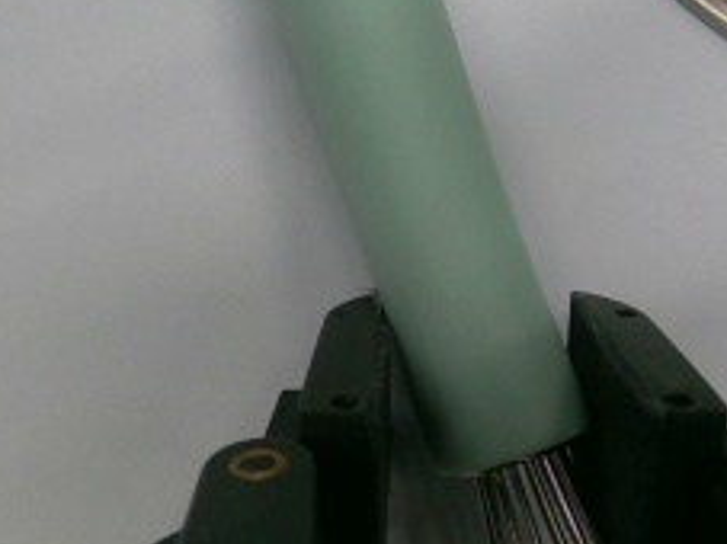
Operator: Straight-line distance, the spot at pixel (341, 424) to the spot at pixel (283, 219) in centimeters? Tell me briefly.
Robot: Somewhere around 5.3 cm.
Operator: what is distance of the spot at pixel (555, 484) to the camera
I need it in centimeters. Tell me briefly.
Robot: Maybe 8.7 cm.
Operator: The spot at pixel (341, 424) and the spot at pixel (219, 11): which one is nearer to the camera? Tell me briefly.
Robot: The spot at pixel (341, 424) is in front.
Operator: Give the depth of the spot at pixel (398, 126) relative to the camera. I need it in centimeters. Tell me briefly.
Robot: Roughly 8.7 cm.
